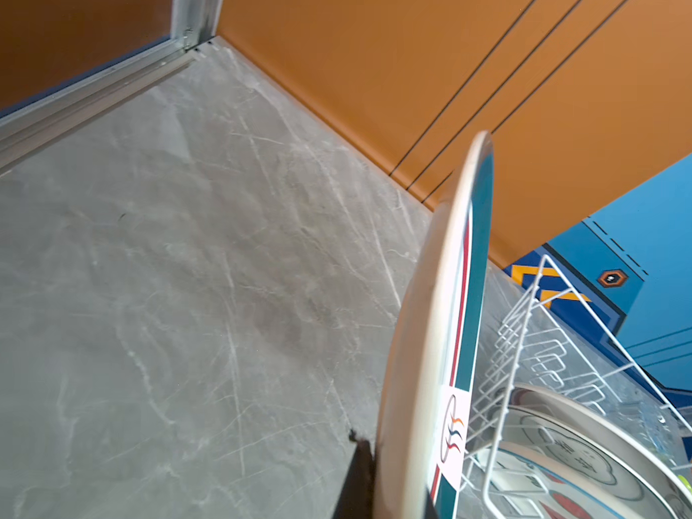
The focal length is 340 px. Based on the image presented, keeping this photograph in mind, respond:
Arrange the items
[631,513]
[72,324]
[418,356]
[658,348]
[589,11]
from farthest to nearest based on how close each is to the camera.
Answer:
[658,348]
[589,11]
[72,324]
[631,513]
[418,356]

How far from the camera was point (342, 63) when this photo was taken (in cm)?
48.5

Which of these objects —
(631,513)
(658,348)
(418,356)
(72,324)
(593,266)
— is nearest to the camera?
(418,356)

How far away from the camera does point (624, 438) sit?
259 millimetres

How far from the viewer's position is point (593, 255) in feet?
1.745

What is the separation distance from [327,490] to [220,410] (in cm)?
11.4

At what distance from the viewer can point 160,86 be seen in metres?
0.414

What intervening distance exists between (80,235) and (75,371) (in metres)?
0.106

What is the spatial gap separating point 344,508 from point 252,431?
9.90 inches

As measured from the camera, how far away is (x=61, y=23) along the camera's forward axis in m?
0.329

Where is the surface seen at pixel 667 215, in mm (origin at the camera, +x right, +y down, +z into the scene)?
(477, -62, 446)

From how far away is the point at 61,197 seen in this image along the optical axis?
313mm

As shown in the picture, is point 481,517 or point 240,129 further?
point 240,129

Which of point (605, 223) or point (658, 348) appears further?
point (658, 348)

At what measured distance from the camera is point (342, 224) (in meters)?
0.448

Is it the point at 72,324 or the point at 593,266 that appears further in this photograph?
the point at 593,266

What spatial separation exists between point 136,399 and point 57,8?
313 mm

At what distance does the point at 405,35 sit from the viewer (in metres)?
0.431

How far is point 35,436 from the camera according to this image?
240 mm

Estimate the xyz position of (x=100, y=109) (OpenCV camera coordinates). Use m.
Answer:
(-0.240, -0.138, 0.368)

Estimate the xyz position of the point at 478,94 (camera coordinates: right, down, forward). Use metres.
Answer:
(0.182, -0.209, 0.442)

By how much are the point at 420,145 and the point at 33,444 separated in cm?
50.7

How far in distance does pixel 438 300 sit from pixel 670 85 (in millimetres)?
500
